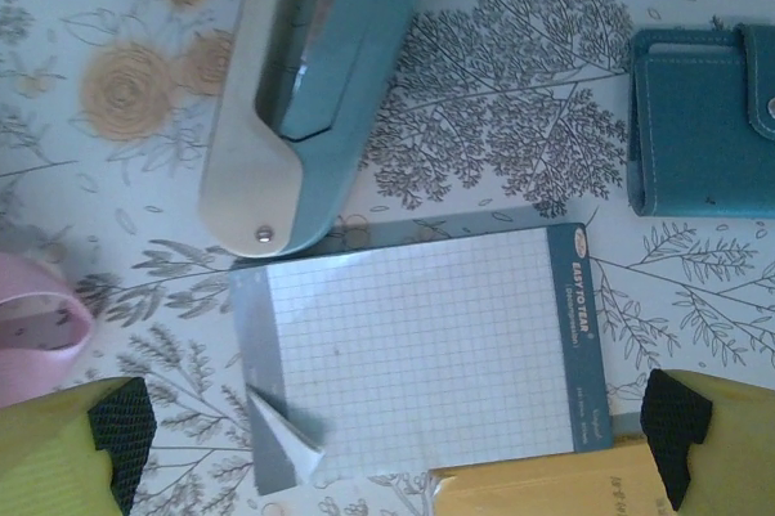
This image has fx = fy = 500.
Query: Seen from the camera, in which direction would pushing the notepad sideways first bring it nearer to the wallet: right or left?
Result: right
Query: If the centre marker had to be moved to sit on the wallet, should the marker go left or right?
Result: right
Query: Sweeping your gaze up the frame from its lower edge, which would you notice first, the stapler or the notepad?
Result: the notepad
